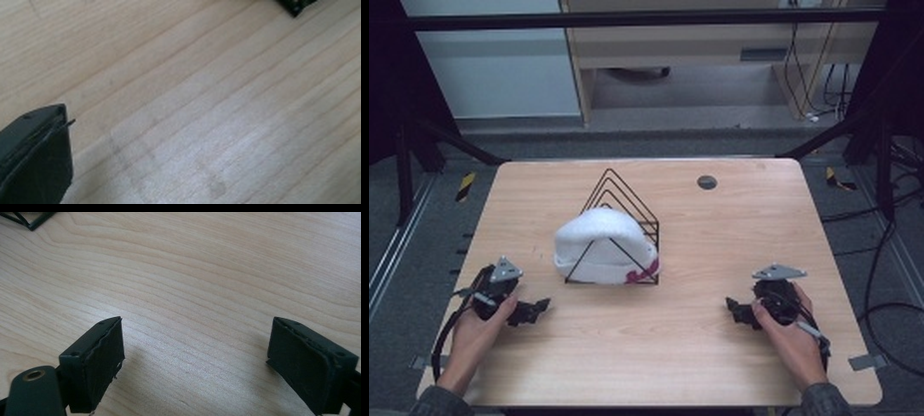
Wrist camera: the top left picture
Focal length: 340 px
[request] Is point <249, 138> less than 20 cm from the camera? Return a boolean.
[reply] True
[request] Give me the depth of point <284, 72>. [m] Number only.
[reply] 0.124
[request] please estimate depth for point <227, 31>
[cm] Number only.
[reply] 13.3
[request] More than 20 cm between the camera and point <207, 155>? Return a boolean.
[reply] False
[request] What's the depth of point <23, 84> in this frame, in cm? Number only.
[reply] 12.8
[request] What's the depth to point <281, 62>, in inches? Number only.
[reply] 5.0
